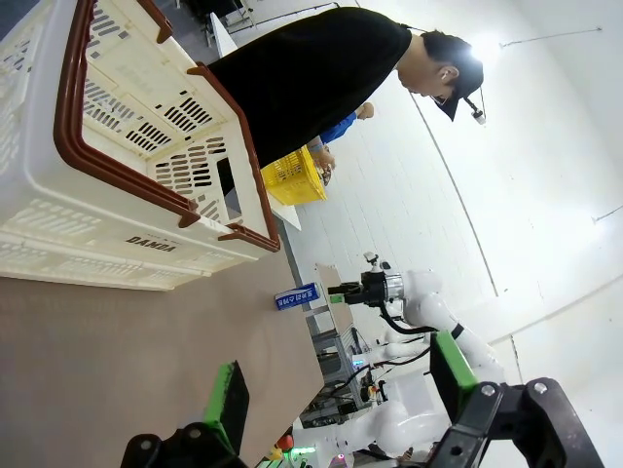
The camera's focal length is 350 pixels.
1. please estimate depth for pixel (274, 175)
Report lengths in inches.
65.5 in
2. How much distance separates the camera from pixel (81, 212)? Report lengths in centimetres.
20.2 cm
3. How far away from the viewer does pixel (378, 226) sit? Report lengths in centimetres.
492.7 cm
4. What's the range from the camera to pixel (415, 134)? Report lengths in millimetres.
4844 mm
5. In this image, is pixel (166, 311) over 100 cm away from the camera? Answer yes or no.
no
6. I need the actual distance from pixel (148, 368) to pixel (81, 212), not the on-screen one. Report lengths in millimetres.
296 mm
